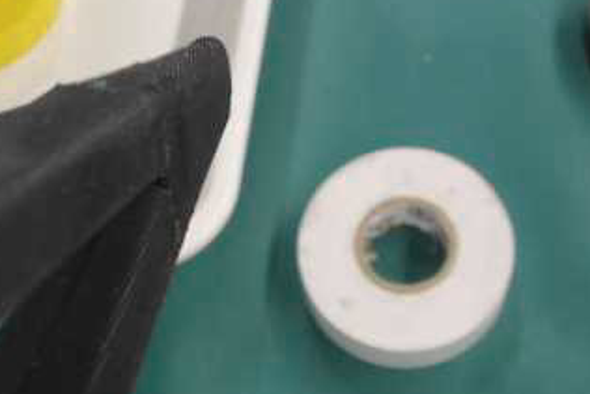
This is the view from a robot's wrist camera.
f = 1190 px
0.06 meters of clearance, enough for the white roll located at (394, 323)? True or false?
false
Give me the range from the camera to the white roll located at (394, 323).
40.1 centimeters
